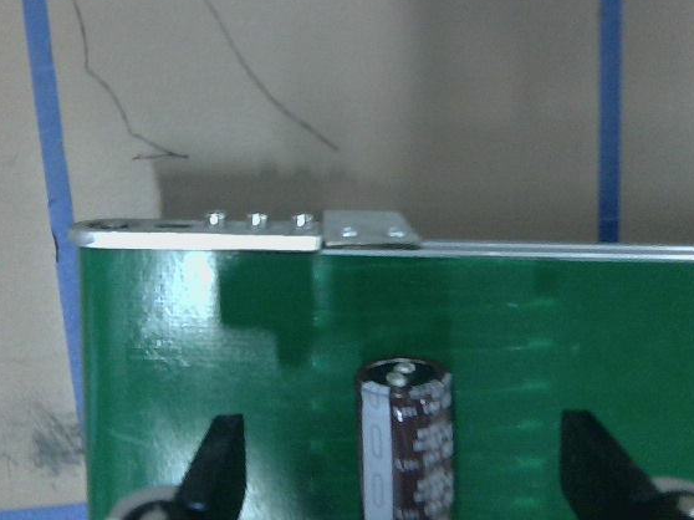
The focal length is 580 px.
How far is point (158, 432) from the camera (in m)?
0.194
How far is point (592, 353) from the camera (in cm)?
19.3
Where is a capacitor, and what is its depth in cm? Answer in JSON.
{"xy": [404, 392], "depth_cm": 18.1}
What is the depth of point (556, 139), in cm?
25.7
